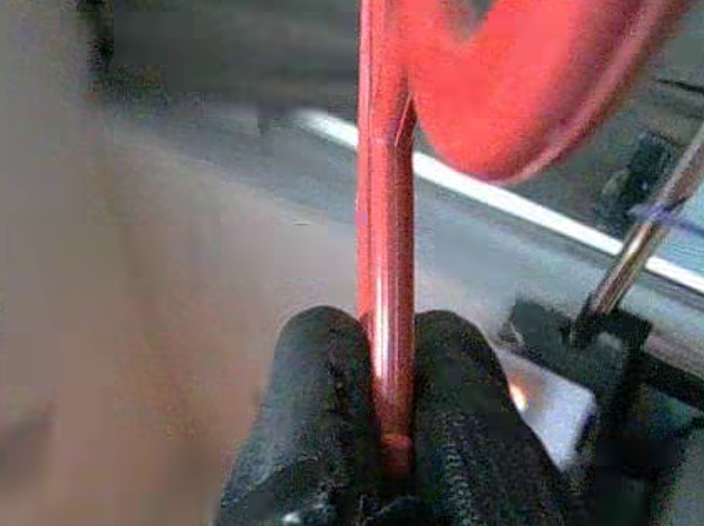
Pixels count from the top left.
Q1. How far does the camera sit from the point at x=524, y=17? A rough figure will do.
A1. Roughly 5 cm

Q2. If you stretched a string from the point at x=415, y=369 straight to the point at x=522, y=80, how long would it be? A rough figure will do.
A2. Roughly 3 cm

Q3. Which is farther away in this picture, the point at x=522, y=80 or the point at x=415, y=369?
A3. The point at x=415, y=369

Q4. I want to know how far the point at x=410, y=520 is from the camera. A rough figure will do.
A4. Roughly 6 cm

Q5. Camera-to-point at x=525, y=453 range? A rough figure will do.
A5. Roughly 7 cm

